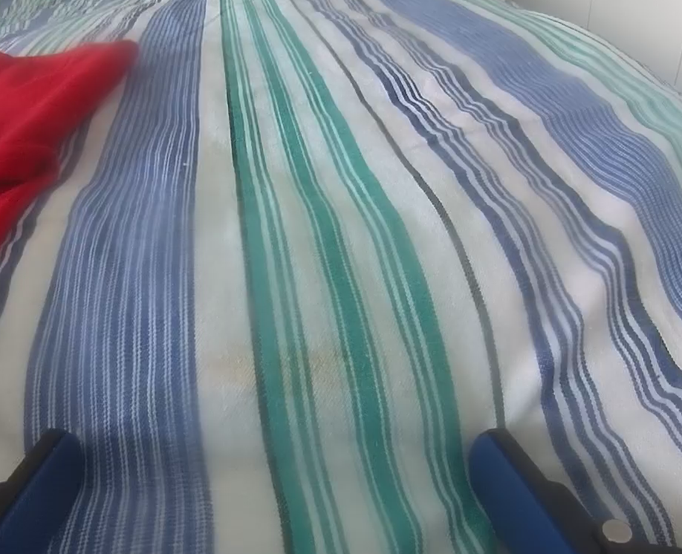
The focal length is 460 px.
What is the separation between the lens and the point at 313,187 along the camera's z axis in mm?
154

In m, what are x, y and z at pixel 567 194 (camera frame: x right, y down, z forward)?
(0.083, -0.030, 0.151)

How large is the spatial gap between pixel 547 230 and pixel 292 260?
3.22 inches

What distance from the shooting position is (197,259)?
126 millimetres

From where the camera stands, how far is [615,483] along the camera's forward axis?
8.1cm

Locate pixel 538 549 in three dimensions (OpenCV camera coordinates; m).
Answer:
(0.036, 0.046, 0.064)

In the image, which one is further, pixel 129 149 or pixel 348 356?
pixel 129 149

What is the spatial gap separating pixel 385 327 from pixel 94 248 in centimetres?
9.4

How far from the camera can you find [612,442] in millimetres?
88

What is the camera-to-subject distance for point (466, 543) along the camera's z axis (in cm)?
7.5

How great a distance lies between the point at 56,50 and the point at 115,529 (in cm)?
41.2

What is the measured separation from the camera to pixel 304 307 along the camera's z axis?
0.371 feet

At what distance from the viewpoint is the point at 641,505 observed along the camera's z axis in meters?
0.076

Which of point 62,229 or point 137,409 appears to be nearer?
point 137,409

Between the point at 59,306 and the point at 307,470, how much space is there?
0.084m

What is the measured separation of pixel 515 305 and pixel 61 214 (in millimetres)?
156

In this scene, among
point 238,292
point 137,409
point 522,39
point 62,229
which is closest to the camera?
point 137,409

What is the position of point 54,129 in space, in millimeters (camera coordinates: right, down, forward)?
(-137, -75, 185)

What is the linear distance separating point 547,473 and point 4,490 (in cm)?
10.8

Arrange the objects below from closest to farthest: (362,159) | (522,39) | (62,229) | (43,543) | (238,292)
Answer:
(43,543) → (238,292) → (62,229) → (362,159) → (522,39)

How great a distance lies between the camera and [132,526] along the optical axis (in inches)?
2.85

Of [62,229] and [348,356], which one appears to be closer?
[348,356]

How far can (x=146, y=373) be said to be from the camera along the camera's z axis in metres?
0.098
